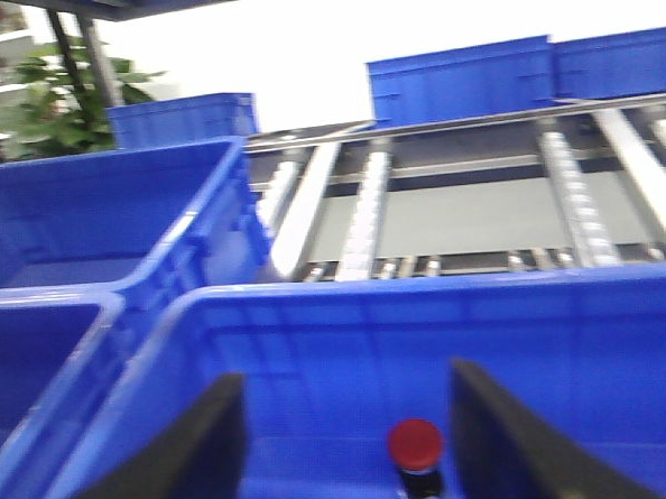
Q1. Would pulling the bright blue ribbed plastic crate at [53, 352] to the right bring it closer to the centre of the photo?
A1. yes

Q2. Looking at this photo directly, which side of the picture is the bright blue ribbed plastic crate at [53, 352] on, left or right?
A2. left

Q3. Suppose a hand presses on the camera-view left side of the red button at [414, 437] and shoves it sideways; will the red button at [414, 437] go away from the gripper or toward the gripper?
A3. away from the gripper

